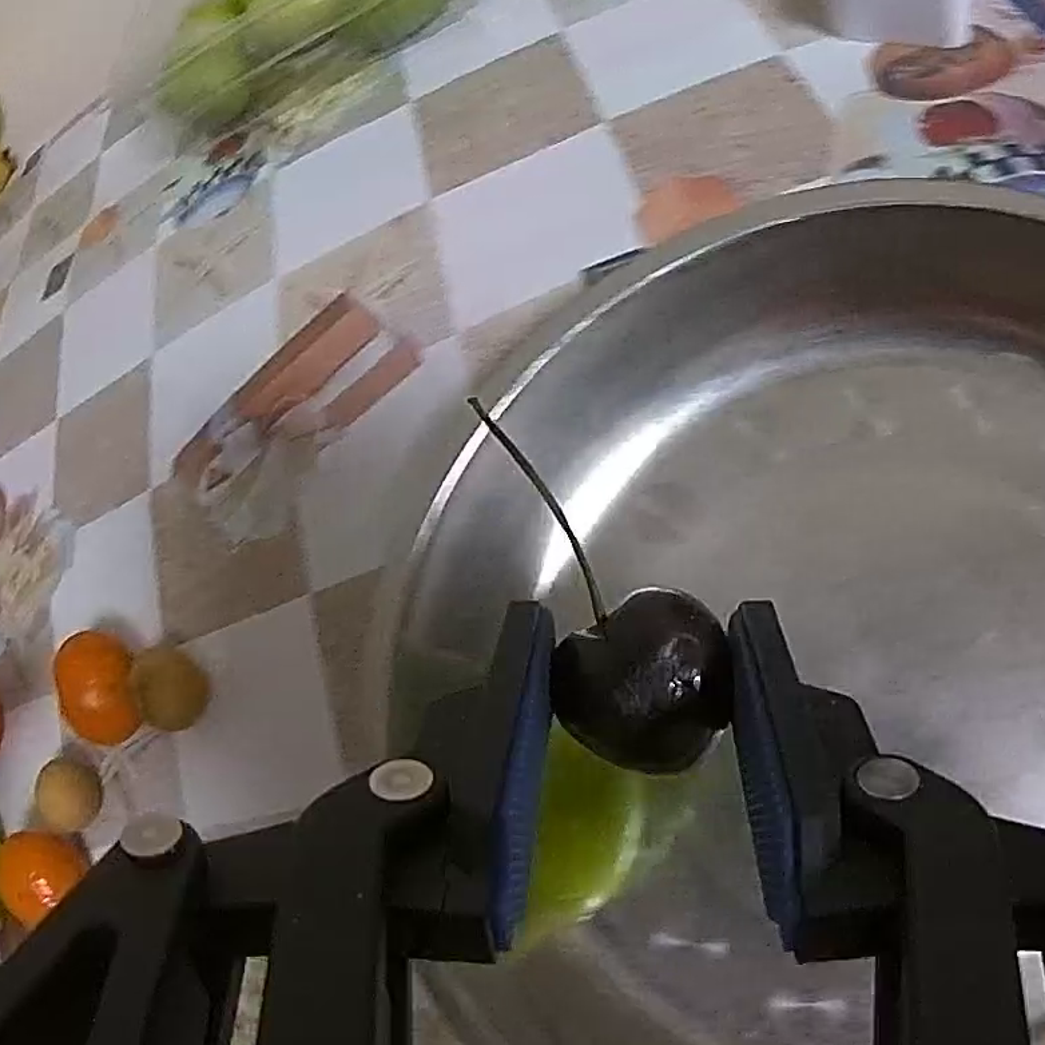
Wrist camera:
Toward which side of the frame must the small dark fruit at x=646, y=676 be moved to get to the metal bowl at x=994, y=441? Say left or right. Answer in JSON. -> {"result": "right"}
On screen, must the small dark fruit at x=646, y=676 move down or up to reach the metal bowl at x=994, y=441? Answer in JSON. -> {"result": "up"}
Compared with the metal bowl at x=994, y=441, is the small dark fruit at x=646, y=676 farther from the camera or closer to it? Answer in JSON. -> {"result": "closer"}
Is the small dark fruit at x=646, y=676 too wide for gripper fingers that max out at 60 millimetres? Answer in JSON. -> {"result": false}
